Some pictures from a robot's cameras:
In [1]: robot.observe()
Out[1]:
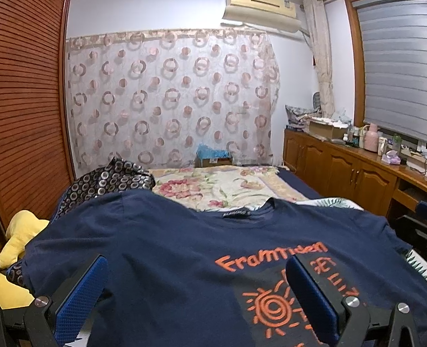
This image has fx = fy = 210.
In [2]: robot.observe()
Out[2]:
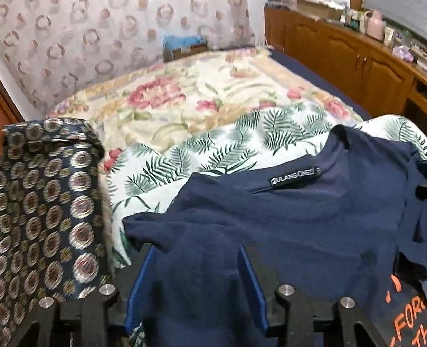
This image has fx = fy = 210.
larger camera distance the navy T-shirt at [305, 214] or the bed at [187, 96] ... The bed
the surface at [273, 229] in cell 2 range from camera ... 16 centimeters
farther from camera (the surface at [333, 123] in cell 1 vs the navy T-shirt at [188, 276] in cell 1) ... The surface at [333, 123] in cell 1
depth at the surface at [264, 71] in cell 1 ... 211 centimeters
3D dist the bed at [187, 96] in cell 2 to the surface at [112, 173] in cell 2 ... 49 centimeters
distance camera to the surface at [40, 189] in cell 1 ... 73 centimeters
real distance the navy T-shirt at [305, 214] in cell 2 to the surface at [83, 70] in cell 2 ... 189 centimeters
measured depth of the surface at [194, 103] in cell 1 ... 207 centimeters
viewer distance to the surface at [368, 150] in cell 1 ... 152 centimeters
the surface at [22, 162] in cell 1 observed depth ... 61 centimeters
